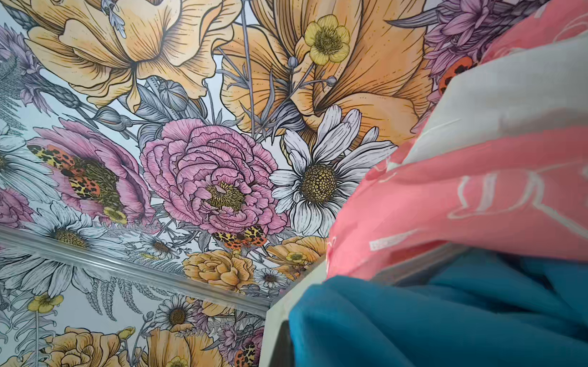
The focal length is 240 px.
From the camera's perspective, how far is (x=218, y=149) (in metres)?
0.483

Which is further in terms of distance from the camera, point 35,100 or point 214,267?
point 214,267

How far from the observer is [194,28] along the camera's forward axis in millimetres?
353

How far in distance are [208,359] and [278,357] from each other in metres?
0.895

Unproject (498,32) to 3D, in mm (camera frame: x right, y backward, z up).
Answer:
(267, -321, 184)

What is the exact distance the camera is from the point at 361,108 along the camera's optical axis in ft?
1.316

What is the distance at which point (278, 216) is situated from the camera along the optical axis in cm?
59.6

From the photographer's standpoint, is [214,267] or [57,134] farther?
[214,267]

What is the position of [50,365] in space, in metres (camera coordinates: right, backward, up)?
(-0.638, -0.609, -0.445)

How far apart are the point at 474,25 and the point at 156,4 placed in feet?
1.384

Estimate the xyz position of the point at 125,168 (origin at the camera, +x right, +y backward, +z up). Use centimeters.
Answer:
(-37.7, -54.4, 3.1)

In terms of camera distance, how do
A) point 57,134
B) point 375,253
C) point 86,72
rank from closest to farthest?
point 375,253 → point 86,72 → point 57,134

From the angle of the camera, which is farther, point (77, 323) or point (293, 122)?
point (77, 323)

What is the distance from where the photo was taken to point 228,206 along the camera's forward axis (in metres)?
0.591

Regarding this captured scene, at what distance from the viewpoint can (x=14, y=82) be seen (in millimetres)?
437

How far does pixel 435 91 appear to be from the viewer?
374mm

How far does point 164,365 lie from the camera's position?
27.84 inches

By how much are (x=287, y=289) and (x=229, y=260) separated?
0.796 feet

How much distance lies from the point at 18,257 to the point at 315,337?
3.487ft

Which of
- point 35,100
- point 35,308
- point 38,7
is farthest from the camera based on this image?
point 35,308

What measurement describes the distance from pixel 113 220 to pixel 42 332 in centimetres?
33.5

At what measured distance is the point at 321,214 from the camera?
0.575 m

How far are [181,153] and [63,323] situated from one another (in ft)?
2.050
